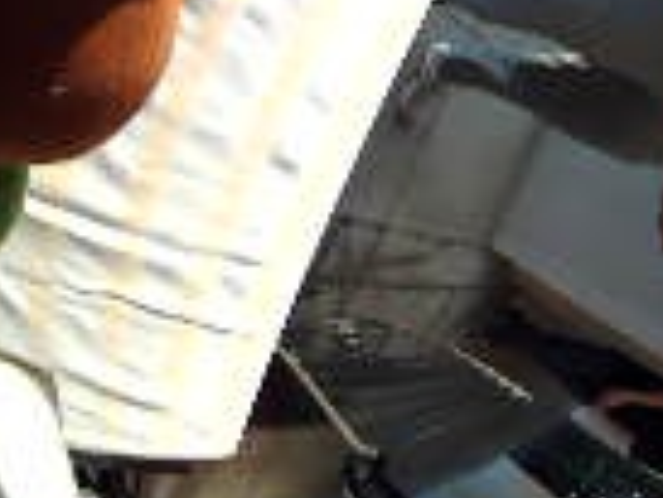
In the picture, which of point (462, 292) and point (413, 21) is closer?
point (413, 21)

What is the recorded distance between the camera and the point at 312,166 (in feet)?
0.996

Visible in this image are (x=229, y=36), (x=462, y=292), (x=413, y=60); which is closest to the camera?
(x=229, y=36)

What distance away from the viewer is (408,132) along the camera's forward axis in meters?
1.189

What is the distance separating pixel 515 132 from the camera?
4.639 feet

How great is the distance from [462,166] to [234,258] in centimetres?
125.1

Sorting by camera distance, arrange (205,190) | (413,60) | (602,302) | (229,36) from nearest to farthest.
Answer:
(229,36) < (205,190) < (413,60) < (602,302)

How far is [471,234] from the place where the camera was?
1.620 m

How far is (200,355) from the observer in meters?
0.366

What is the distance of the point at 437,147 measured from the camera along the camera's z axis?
50.15 inches

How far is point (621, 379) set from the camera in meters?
1.380

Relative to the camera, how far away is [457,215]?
4.965ft

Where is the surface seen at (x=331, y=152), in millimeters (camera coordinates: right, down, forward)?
(-1, -78, 303)

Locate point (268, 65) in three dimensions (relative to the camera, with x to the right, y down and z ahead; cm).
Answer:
(-5.1, -12.5, 24.3)

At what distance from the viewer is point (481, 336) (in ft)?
7.137

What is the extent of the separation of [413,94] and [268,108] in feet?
3.235

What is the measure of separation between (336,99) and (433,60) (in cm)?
96.1

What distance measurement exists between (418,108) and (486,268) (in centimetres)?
101.8

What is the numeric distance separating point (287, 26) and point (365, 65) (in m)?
0.073

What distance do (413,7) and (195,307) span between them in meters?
0.319

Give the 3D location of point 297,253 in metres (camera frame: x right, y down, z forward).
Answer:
(-0.030, 0.004, 0.346)

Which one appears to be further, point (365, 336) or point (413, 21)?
point (365, 336)

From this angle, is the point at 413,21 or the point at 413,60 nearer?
the point at 413,21
